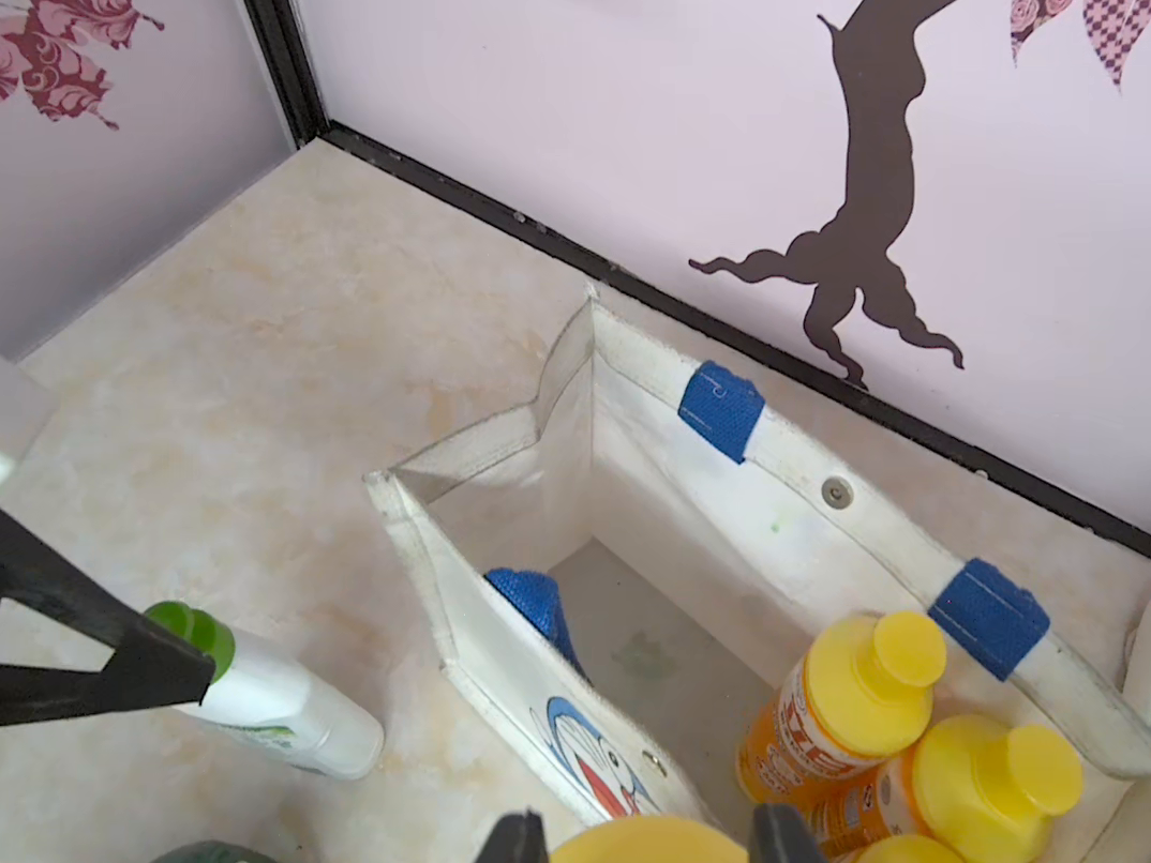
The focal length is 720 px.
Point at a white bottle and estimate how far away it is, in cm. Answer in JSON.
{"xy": [273, 702], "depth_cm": 33.5}
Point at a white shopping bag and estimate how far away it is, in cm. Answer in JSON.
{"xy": [709, 538], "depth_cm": 41.5}
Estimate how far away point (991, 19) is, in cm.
43.2
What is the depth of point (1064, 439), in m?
0.610
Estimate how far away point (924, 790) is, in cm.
29.4
